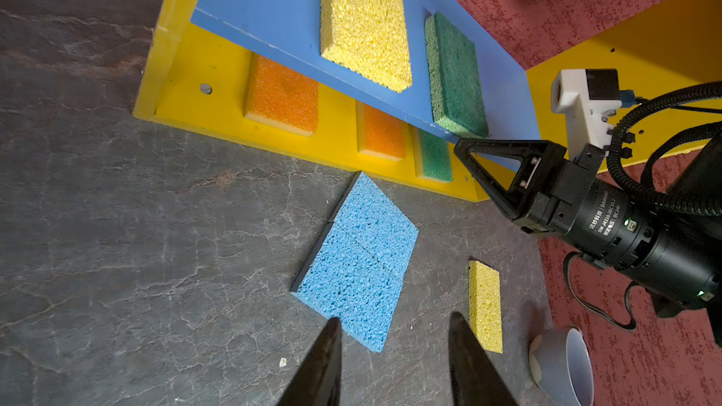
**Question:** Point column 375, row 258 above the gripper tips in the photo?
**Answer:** yes

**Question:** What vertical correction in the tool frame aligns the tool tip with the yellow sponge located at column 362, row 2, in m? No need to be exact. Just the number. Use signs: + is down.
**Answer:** -0.09

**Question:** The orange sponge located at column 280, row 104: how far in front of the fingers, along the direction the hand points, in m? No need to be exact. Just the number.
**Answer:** 0.23

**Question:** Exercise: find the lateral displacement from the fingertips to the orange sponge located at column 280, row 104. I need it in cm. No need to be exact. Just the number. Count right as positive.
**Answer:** -11

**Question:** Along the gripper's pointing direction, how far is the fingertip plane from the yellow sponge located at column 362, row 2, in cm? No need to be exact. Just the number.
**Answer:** 19

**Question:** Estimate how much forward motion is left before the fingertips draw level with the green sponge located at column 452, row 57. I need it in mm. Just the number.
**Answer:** 249

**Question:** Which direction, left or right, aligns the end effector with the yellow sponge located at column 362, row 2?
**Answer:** left

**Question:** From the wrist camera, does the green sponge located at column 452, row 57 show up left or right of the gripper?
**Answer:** right

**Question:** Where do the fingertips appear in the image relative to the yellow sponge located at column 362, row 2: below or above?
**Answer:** below

